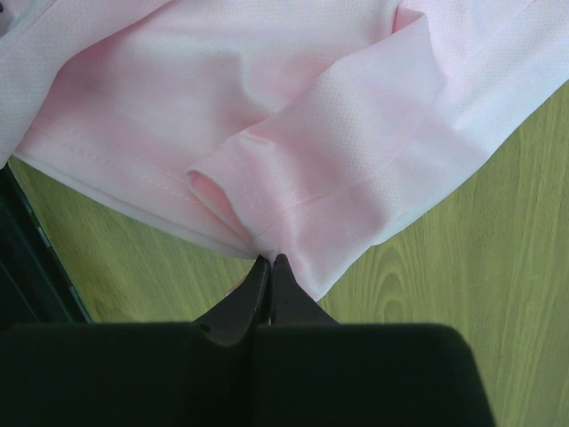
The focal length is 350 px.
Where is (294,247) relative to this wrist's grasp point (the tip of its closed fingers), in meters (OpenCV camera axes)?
(0.010, -0.005, 0.006)

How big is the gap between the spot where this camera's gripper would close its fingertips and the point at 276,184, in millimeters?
33

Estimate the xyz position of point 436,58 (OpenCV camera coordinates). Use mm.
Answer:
(69, -73, 160)

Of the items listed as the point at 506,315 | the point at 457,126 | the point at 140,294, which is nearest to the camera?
the point at 457,126

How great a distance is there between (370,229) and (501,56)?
10.8 cm

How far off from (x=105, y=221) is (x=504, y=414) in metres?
0.379

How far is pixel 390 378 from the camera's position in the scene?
0.099 ft

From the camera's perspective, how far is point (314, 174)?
15.0 centimetres

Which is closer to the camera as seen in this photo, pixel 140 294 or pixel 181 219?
pixel 181 219

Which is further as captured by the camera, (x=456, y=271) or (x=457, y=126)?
(x=456, y=271)

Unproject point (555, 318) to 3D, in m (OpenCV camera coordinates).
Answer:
(0.212, 0.082, 0.273)

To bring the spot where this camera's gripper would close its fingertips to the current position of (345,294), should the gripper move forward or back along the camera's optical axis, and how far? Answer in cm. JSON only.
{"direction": "forward", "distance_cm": 8.2}

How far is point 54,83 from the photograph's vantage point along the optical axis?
138 mm

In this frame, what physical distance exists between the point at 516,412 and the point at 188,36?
16.00 inches

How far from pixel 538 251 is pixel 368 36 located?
192 mm

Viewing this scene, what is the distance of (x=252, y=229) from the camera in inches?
5.47

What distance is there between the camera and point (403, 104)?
150 millimetres

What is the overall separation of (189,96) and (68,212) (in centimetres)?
9.3

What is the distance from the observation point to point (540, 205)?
0.221 m

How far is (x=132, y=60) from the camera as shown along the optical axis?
143mm

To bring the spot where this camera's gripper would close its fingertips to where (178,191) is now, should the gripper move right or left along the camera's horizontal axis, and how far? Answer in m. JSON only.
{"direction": "left", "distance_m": 0.038}

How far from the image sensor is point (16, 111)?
4.65 inches

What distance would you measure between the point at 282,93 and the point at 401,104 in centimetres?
5.1

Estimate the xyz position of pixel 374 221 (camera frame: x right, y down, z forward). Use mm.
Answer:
(39, 2, 153)

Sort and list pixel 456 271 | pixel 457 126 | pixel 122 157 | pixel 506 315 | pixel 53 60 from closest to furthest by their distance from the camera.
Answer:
1. pixel 53 60
2. pixel 122 157
3. pixel 457 126
4. pixel 456 271
5. pixel 506 315

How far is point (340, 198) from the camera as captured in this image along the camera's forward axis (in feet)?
0.501

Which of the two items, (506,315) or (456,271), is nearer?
(456,271)
